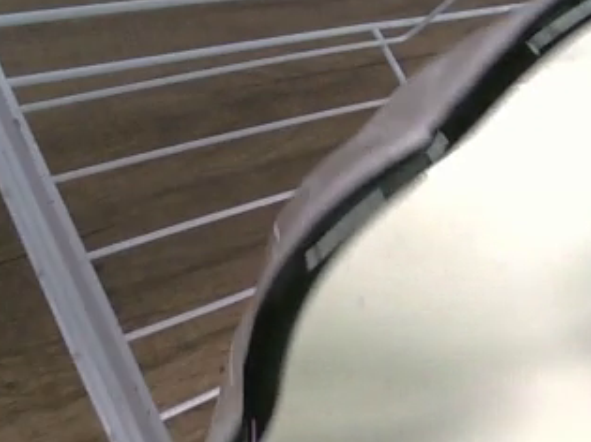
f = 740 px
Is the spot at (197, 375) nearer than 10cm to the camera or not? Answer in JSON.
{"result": false}

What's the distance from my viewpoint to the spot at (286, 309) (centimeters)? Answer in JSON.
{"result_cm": 7.1}

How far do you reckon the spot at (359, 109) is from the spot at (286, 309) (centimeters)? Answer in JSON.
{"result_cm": 30.8}

